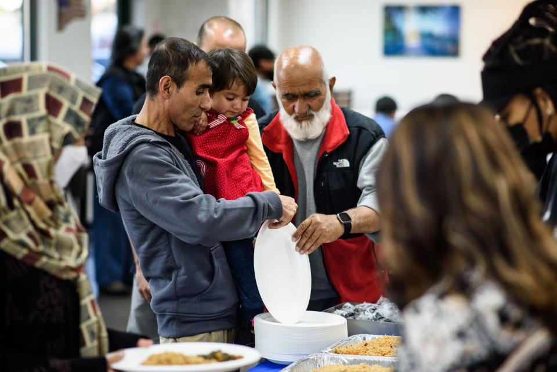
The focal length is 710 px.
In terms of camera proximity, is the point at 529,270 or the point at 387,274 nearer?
the point at 529,270

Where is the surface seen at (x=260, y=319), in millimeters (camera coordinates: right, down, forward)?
(-62, 452, 2416)

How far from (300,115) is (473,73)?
818 cm

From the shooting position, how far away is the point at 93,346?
5.54 feet

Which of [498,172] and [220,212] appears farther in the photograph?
[220,212]

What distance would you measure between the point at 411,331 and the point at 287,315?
1199mm

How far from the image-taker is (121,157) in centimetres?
215

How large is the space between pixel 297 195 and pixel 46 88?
4.72ft

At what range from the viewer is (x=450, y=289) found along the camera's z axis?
1259mm

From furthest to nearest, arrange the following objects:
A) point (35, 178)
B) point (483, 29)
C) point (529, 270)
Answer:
point (483, 29) > point (35, 178) > point (529, 270)

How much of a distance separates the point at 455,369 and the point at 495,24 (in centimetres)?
998

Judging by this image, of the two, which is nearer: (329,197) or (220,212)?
(220,212)

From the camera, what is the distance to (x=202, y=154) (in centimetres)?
244

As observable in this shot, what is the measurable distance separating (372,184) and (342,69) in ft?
27.2

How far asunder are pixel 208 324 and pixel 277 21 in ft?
29.3

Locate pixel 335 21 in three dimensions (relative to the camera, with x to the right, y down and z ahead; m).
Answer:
(0.87, -2.50, 10.84)

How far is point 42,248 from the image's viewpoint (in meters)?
1.59

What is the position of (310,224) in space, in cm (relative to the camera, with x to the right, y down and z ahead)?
(11, 14, 254)

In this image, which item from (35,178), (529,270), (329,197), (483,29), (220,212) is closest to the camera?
(529,270)

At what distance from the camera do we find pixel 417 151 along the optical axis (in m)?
1.28

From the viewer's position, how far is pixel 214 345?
1867 millimetres

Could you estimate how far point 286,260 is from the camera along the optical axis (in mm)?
2525

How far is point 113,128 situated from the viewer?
7.50 feet
